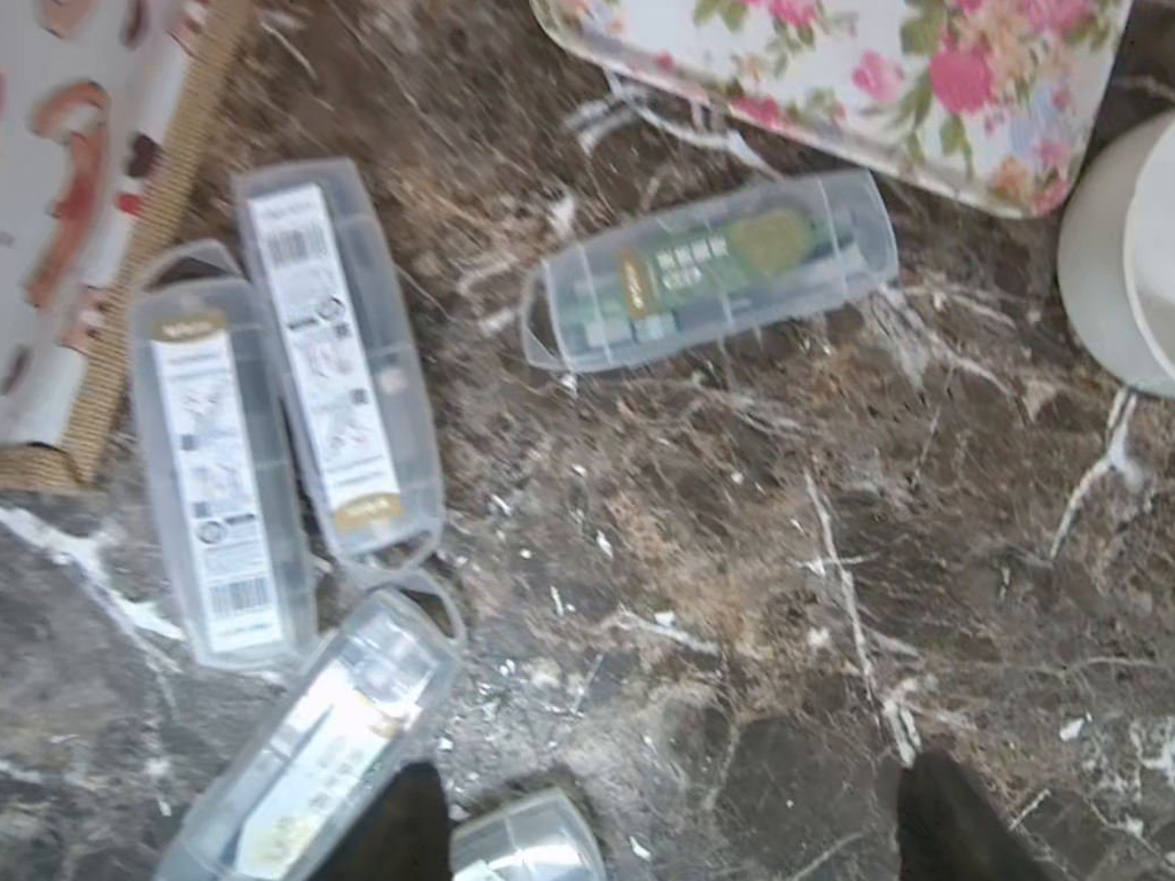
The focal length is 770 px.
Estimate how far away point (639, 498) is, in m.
0.299
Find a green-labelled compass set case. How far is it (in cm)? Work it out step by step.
Pixel: (713, 267)
Endpoints: (520, 326), (888, 218)
Apparent size = √((888 − 520)² + (326 − 218)²) = 384 px
Real size ≈ 14.2 cm
Distance from the camera = focal length × real size ÷ apparent size = 770 × 14.2 ÷ 384 = 28.5 cm
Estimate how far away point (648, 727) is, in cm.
30.3
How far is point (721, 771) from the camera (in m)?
0.306
